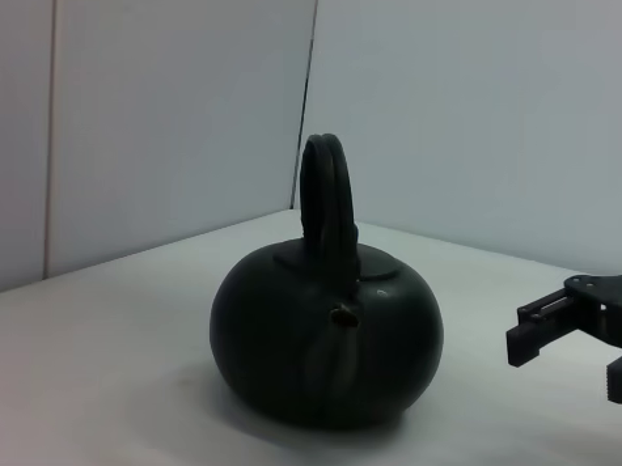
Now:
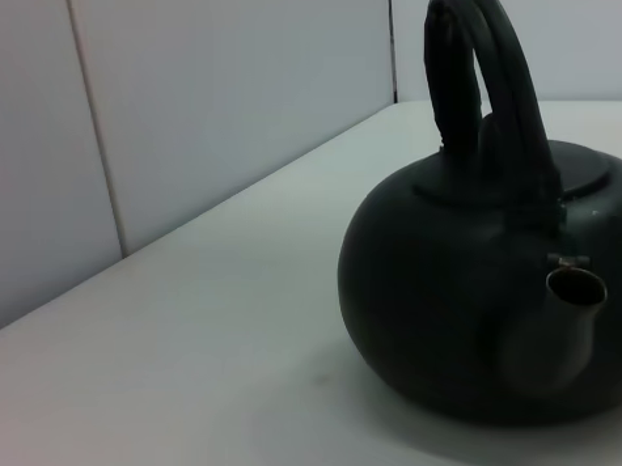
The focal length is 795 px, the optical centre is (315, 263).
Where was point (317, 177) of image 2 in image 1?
[216, 249]
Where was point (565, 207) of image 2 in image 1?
[359, 283]
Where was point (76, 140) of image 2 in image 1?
[32, 180]
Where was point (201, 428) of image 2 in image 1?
[91, 399]
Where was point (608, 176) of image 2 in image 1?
[396, 273]
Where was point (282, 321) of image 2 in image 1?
[165, 343]
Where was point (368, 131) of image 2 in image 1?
[266, 222]
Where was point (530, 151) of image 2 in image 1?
[344, 244]
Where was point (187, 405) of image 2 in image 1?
[84, 384]
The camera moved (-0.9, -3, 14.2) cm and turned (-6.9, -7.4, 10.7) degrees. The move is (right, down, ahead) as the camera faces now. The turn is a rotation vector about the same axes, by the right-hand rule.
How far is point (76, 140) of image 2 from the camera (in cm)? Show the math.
Match in image 1: (32, 180)
Lens distortion: small
With the camera's turn undone = (32, 180) rotated by (6.9, 7.4, -10.7) degrees = (120, 131)
Parallax in x = 120 - 76 = 44 px
Pixels from centre = 120 - 315 = -195 px
Depth = (focal length · move right - pixels from centre · move ahead) / parallax = (795 · (-0.9) - (-195) · 14.2) / 44 = (-715.5 - (-2769)) / 44 = 2053.5 / 44 = 46.7 cm
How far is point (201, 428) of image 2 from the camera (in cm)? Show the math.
Match in image 1: (91, 399)
Lens distortion: small
With the camera's turn undone = (91, 399) rotated by (6.9, 7.4, -10.7) degrees = (220, 328)
Parallax in y = 328 - 428 = -100 px
Pixels from centre = 328 - 263 = 65 px
Depth = (focal length · move down - pixels from centre · move ahead) / parallax = (795 · (-3) - 65 · 14.2) / (-100) = (-2385 - 923) / (-100) = -3308 / (-100) = 33.1 cm
